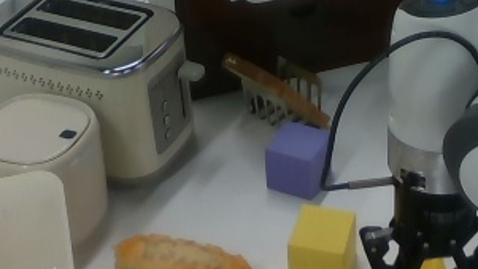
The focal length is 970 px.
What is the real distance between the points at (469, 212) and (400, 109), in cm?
12.9
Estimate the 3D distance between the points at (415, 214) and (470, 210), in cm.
5.0
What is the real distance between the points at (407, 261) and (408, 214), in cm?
7.6
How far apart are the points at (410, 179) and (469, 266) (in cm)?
15.6
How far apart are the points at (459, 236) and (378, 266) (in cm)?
8.1
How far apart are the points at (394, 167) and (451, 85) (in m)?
0.118
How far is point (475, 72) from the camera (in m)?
0.776
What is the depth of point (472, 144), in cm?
69.7
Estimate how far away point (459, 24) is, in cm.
75.4
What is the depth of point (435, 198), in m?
0.855
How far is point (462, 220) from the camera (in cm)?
86.9
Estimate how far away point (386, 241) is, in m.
0.916
